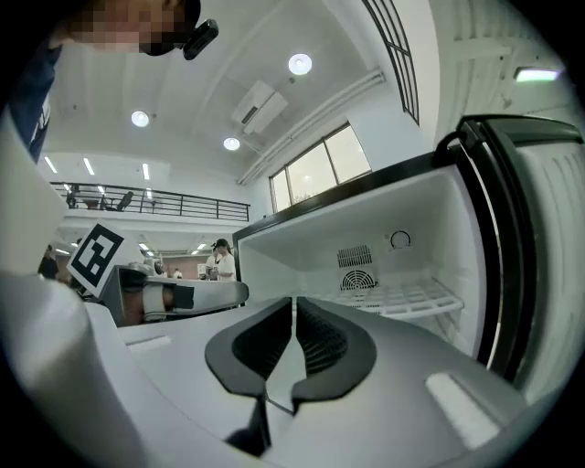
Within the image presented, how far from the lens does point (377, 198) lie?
0.144 metres

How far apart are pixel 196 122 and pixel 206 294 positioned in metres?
5.171

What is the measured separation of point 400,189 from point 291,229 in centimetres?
16.4

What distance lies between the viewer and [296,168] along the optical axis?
4216mm

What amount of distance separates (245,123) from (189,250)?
4.827m

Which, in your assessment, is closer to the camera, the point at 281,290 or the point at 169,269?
the point at 281,290

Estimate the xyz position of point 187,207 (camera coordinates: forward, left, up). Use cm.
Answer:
(378.8, 343.3, 77.3)

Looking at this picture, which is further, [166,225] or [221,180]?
[221,180]

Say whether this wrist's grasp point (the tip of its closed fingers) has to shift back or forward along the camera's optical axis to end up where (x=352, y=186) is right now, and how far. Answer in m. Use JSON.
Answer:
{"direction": "forward", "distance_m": 0.046}

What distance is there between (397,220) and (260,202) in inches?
195.40

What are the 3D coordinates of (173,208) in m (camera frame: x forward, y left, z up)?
(3.466, 3.762, 0.717)

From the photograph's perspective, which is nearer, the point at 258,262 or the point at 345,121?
the point at 258,262

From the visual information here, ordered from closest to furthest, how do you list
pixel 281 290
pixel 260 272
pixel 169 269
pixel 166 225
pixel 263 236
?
pixel 263 236
pixel 260 272
pixel 281 290
pixel 166 225
pixel 169 269

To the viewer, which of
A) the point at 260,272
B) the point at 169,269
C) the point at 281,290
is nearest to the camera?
the point at 260,272

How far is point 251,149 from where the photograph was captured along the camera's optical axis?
4459mm

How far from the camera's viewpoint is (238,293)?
13.9 centimetres

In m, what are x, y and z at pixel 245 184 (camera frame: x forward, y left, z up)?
(5.313, 2.006, 1.949)

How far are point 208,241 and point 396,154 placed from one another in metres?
6.280

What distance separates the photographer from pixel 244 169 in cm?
523.9

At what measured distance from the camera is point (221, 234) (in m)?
4.619

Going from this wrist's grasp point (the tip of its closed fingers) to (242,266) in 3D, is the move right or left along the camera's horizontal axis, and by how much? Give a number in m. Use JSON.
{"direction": "left", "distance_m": 0.104}

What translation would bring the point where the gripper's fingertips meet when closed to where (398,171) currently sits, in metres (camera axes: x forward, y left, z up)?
(0.015, -0.117, 0.118)

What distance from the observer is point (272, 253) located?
347mm

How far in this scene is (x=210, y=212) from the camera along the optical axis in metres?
4.282

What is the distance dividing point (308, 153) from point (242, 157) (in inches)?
103.13

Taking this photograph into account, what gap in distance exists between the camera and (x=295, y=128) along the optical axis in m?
3.331

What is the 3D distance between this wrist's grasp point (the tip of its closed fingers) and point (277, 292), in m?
0.251
